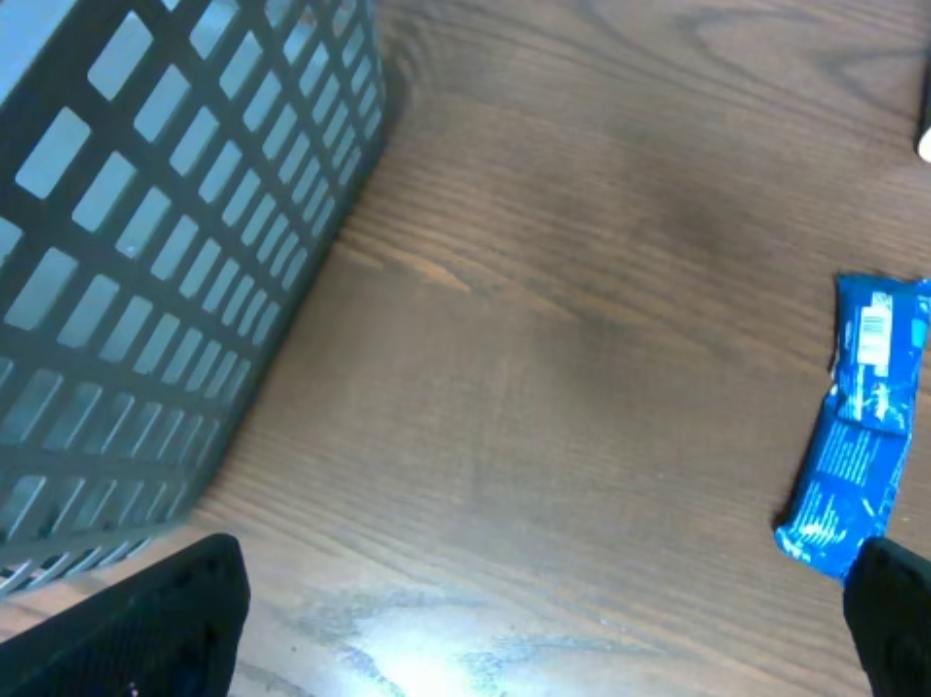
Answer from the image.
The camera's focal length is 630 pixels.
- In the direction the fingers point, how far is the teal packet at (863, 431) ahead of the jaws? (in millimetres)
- ~245 mm.
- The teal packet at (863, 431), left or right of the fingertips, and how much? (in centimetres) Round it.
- Right 19 cm.
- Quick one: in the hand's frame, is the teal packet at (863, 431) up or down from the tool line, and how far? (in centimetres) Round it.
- Down 14 cm.
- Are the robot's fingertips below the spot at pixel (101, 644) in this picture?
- No.
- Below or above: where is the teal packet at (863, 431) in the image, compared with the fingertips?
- Above.
